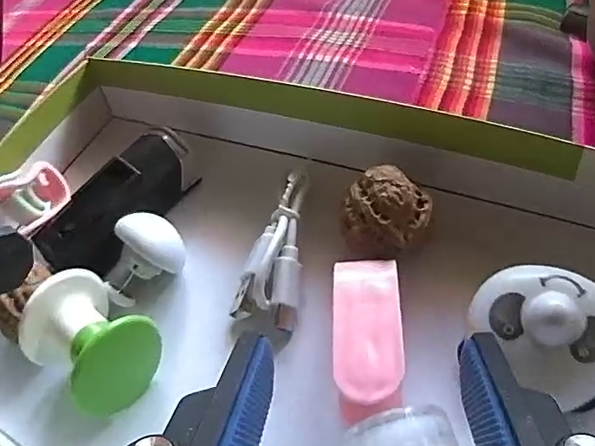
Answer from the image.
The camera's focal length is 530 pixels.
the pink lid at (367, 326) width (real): 1.7 cm.
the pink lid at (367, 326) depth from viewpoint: 13.2 cm.
